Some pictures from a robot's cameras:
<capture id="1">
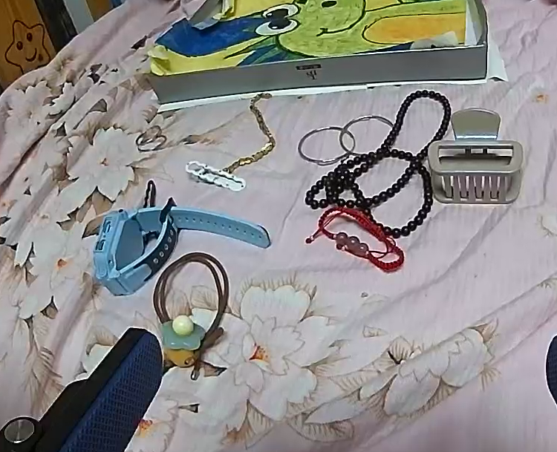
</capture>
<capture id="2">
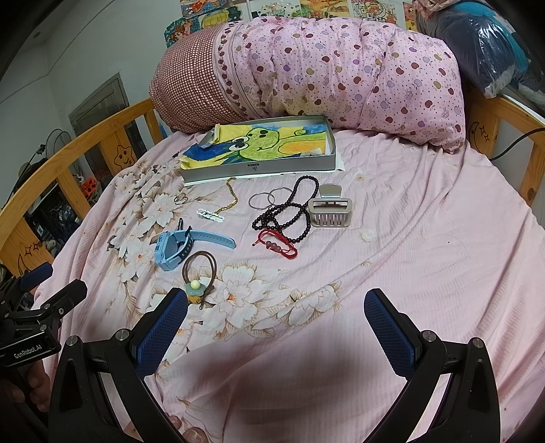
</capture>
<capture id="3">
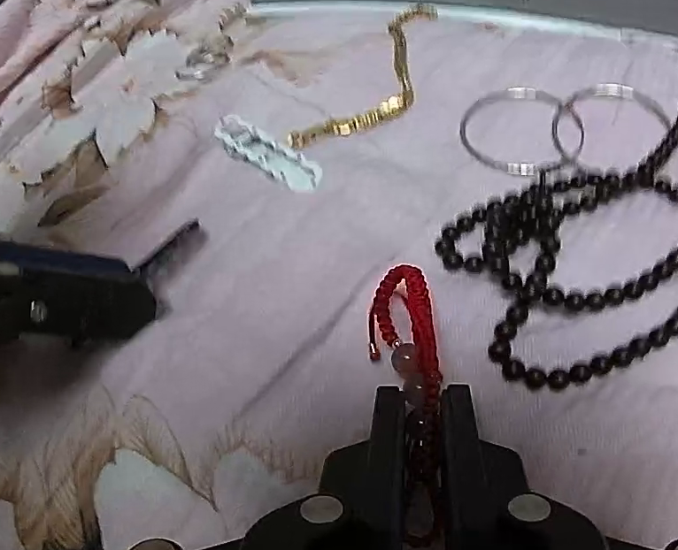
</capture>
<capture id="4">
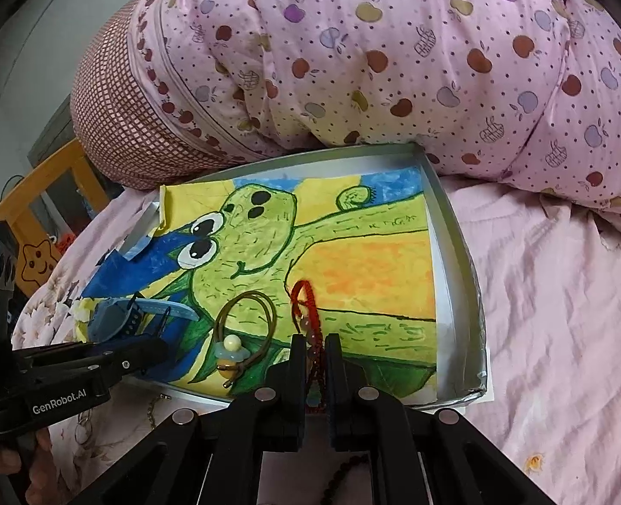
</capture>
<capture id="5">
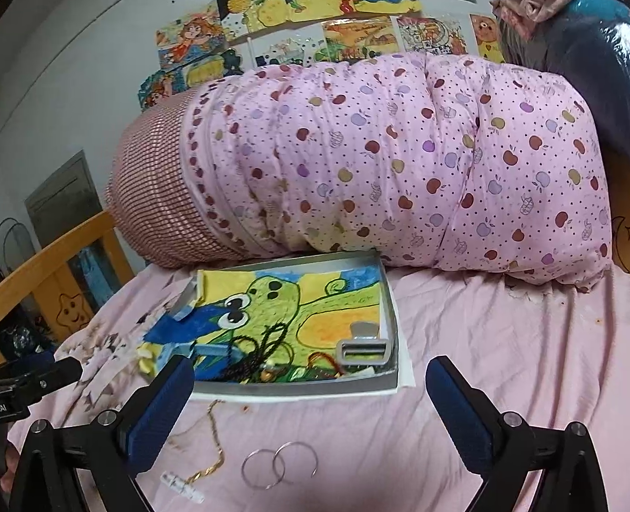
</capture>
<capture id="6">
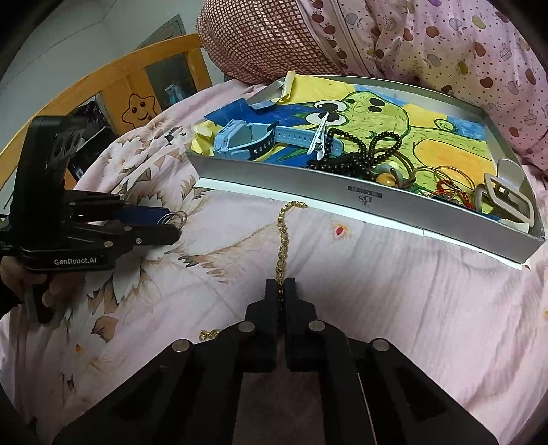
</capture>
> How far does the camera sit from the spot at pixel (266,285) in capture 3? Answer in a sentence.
I'd say 16.5cm.
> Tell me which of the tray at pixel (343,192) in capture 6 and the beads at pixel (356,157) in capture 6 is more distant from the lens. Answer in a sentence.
It would be the beads.
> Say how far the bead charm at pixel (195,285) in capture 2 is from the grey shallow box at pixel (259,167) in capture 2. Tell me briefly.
Straight line: 27.2cm.
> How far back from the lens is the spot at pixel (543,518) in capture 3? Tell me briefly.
Approximately 7.3cm.
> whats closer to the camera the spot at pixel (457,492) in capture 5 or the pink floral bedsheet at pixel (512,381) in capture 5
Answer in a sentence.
The spot at pixel (457,492) in capture 5 is closest.
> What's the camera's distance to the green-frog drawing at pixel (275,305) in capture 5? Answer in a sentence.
It's 44.3cm away.
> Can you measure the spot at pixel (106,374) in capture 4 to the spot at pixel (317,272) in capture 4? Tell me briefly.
About 16.5cm, straight-line.
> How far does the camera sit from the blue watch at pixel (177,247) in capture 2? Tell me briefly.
Depth: 28.8cm.
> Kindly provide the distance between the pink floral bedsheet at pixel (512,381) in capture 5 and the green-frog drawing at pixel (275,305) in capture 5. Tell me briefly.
Approximately 35.6cm.
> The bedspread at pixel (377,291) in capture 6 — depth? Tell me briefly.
Close to 10.8cm.
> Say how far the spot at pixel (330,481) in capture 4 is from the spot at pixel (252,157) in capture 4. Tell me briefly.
About 36.3cm.
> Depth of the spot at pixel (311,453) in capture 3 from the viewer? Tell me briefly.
Approximately 12.9cm.
